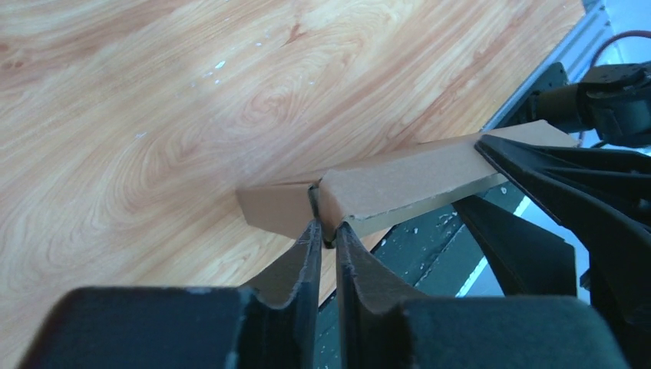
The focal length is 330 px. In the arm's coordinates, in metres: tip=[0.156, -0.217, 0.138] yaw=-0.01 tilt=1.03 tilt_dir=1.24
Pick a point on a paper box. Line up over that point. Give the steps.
Paper box: pixel (398, 184)
Spot straight below the gripper: (284, 221)
Offset right in the picture: about 0.032 m
Offset up in the picture: about 0.019 m
Picture right, in the arm's axes = (cos(yaw), sin(yaw)) = (cos(-0.01), sin(-0.01)) = (1.000, -0.010)
Picture up, in the arm's axes = (-sin(yaw), cos(yaw)) = (0.010, 1.000)
Move = offset right * picture right + offset up * picture up = 0.032 * (1.000, -0.010) + 0.019 * (0.010, 1.000) = (0.032, 0.019) m
Goal = tip + move = (0.156, -0.217) + (0.032, 0.019) = (0.188, -0.198) m
Length of the move = sqrt(0.032^2 + 0.019^2) = 0.037 m
Already lined up (within 0.02 m)? 0.037 >= 0.02, so no
